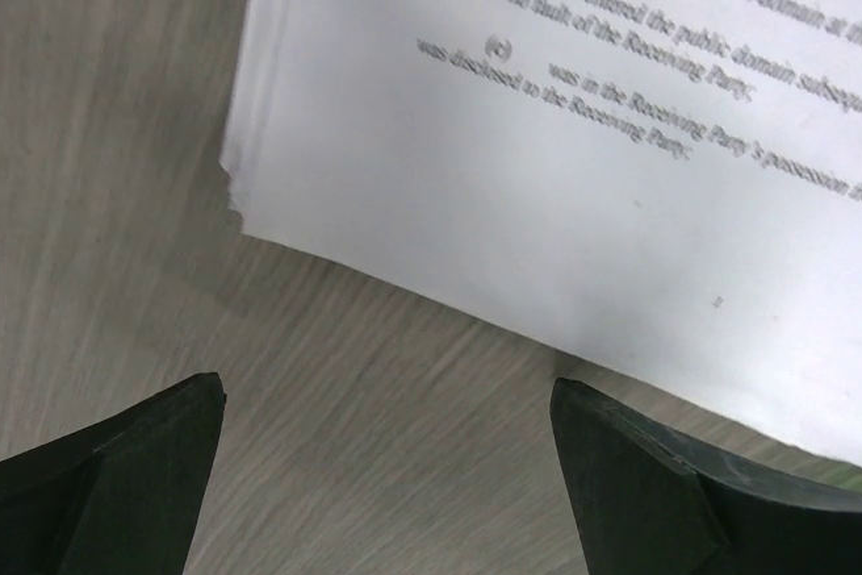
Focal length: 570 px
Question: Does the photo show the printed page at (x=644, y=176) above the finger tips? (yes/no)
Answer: yes

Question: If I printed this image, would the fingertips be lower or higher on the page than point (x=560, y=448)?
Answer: higher

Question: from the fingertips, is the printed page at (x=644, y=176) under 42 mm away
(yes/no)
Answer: no

